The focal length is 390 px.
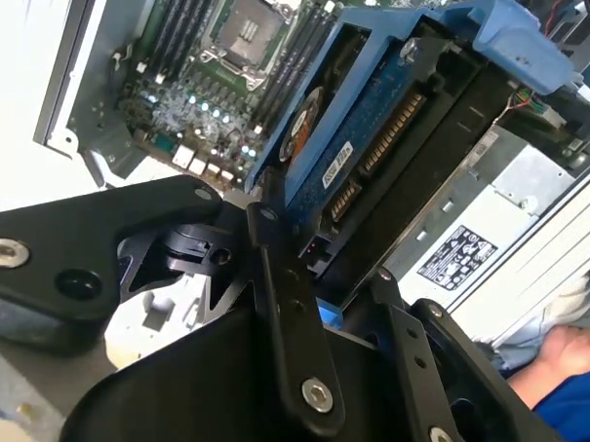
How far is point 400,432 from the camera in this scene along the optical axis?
7.2 centimetres

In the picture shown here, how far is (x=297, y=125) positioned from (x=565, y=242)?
12.69 inches

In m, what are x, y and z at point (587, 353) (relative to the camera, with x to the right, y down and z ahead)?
(0.624, 0.284, 0.815)

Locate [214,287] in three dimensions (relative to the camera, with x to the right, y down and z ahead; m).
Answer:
(-0.023, 0.019, 0.109)

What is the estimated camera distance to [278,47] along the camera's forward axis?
1.351 feet

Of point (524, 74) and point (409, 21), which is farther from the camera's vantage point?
point (409, 21)

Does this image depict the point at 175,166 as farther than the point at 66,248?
Yes

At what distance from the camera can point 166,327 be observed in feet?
2.075

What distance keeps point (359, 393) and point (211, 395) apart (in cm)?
3.2

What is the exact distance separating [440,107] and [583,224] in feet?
1.151

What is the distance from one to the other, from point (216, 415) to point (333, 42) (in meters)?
0.175

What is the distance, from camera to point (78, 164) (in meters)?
0.315

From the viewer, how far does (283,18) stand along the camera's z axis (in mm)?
398

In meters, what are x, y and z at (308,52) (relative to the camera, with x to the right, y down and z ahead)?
(0.015, -0.181, 0.414)

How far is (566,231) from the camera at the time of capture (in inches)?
14.21

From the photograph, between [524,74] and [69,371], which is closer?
[69,371]

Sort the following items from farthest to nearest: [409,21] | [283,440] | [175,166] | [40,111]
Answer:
[175,166] → [40,111] → [409,21] → [283,440]

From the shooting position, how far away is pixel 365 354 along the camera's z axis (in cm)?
9.2

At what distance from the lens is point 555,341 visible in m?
0.847

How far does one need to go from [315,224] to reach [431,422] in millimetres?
60

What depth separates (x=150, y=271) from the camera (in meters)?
0.100

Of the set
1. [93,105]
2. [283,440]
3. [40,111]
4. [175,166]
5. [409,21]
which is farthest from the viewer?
[175,166]

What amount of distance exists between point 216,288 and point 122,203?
3.5 centimetres
